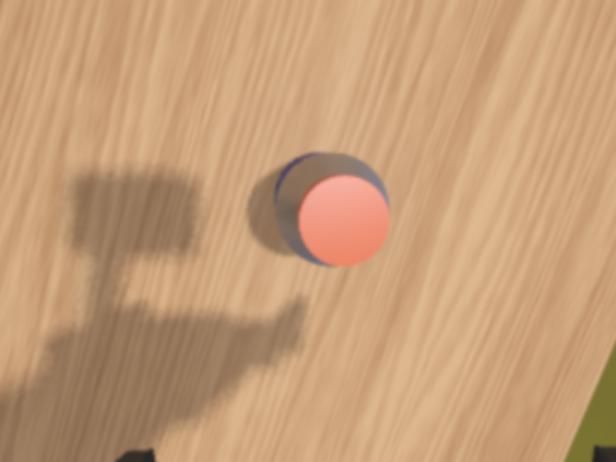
(1) Of the two, the bottle at (x=332, y=209) and the surface at (x=468, y=353), which is closest to the camera?
Solution: The bottle at (x=332, y=209)
(2) Not the pixel distance, the real one: how far is the surface at (x=468, y=353) from the bottle at (x=332, y=209)?
Solution: 17.6 cm
(3) Looking at this photo, what's the depth of the surface at (x=609, y=0)?
Solution: 31.1 cm
(4) Say whether the surface at (x=430, y=455) is located less than 60 cm from the camera that shot this.
Solution: Yes
(5) In this picture, how far from the camera is the surface at (x=172, y=191)?
Solution: 31.0 cm
(6) Estimate how far from the lens the surface at (x=74, y=169) is.
Solution: 30.6 cm
